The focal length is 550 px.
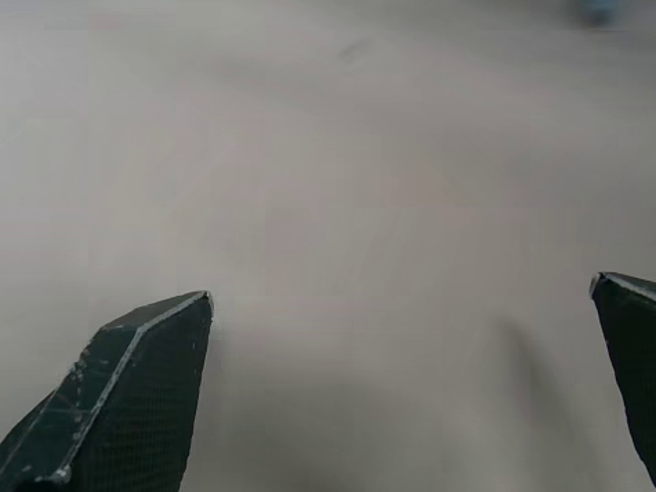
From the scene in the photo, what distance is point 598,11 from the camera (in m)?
0.19

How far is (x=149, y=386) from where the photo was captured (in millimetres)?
73

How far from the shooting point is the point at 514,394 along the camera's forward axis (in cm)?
10.7

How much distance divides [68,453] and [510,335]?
0.285 feet

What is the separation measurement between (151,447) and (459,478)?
0.06m

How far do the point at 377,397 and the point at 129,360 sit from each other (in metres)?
0.05

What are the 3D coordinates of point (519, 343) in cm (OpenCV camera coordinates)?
(4.0, 2.1, 11.2)

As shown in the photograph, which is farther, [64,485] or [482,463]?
[482,463]

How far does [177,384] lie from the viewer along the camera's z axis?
0.272 feet

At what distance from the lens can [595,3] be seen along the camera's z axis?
0.628ft

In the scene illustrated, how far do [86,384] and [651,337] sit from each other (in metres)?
0.08

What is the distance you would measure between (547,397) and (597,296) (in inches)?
0.91

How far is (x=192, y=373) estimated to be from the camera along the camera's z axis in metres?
0.09

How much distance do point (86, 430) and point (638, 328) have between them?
0.08 m

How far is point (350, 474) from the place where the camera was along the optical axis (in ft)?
0.32

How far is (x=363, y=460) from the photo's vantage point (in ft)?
0.33

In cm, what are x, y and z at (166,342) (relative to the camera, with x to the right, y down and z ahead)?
(-2.3, 1.4, 8.0)

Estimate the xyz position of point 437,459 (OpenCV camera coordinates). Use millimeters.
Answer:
(21, 41, 101)

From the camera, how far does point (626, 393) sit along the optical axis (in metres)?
0.09
